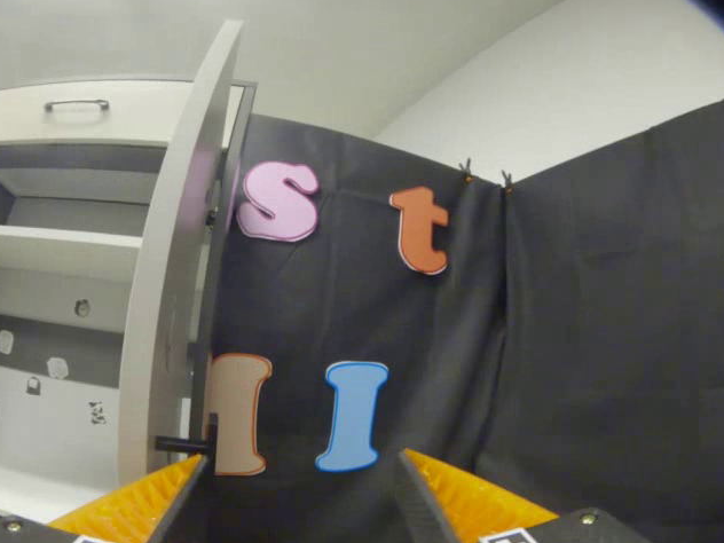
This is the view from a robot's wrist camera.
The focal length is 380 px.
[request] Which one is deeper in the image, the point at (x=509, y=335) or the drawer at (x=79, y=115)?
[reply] The point at (x=509, y=335)
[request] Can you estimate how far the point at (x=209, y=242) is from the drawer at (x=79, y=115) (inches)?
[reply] 12.7 inches
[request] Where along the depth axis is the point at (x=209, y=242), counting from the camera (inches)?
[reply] 15.8 inches
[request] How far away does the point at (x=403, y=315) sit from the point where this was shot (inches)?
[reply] 33.9 inches
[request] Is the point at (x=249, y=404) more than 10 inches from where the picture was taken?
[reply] Yes
